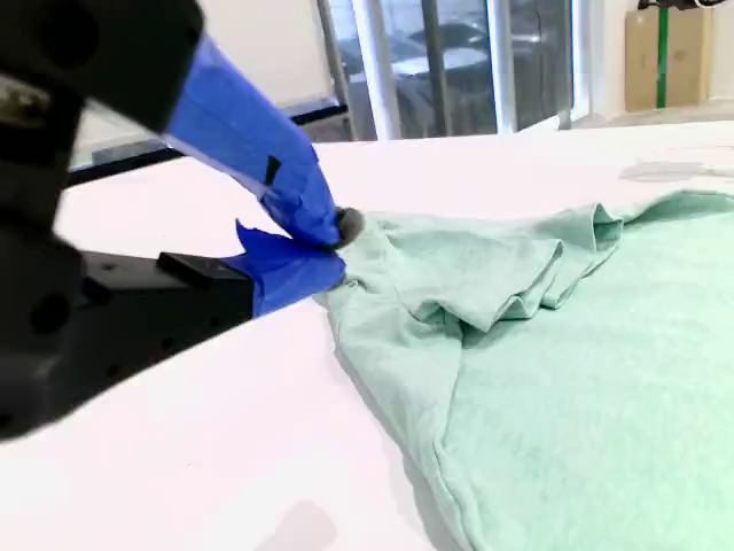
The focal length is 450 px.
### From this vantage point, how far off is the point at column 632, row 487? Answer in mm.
98 mm

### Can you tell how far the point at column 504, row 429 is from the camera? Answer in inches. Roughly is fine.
5 in

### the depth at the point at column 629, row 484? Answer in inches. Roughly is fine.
4 in

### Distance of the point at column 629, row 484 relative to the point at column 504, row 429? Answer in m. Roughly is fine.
0.03 m

